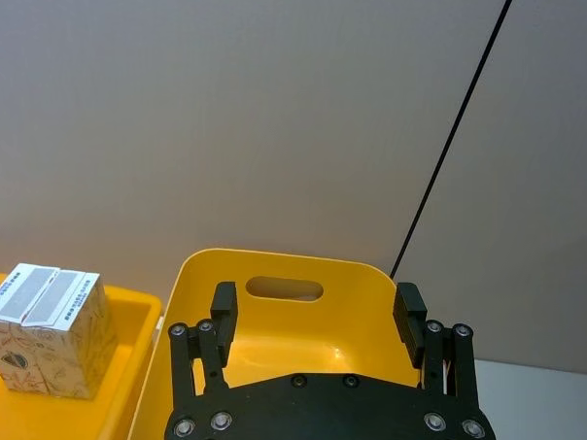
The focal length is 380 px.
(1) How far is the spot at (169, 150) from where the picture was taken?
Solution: 323 mm
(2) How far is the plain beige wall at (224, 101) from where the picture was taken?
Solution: 296 mm
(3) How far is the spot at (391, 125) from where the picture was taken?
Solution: 303 mm
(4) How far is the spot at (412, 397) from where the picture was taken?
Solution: 115 mm
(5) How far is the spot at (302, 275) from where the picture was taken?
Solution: 388 mm
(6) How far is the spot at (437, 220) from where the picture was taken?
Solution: 354 mm
